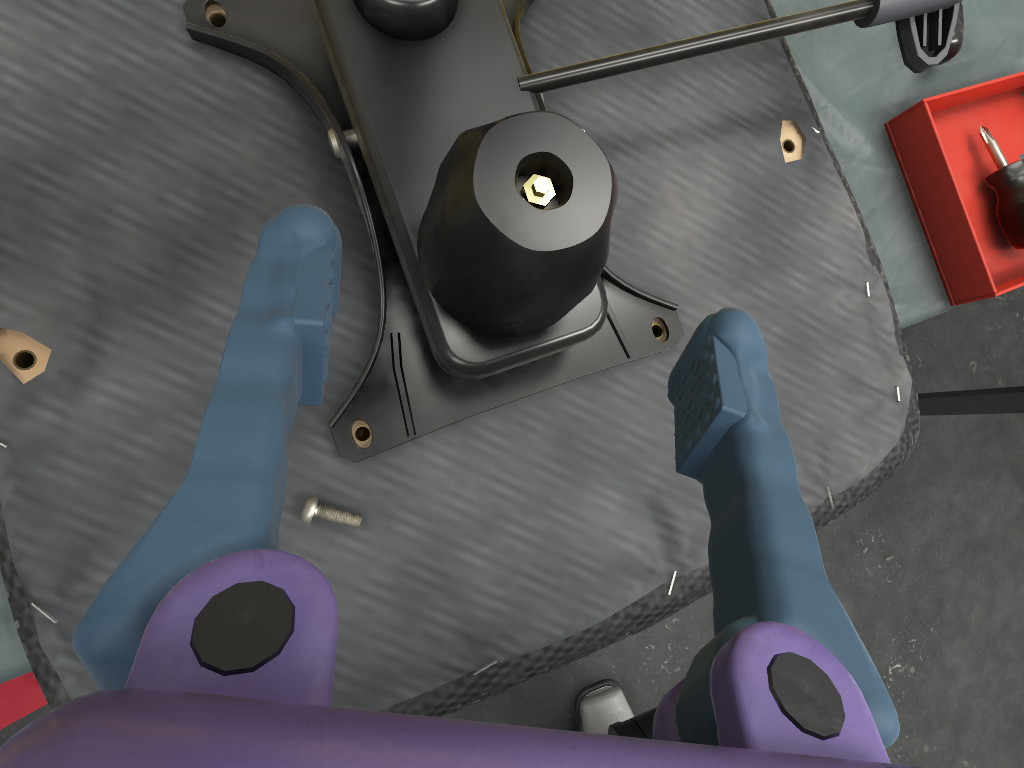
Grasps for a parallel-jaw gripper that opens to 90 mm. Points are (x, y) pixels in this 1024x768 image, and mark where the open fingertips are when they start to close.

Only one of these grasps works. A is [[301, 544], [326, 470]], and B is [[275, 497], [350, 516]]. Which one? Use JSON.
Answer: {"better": "A", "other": "slips"}

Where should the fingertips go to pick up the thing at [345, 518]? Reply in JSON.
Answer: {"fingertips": [[321, 477], [329, 545]]}

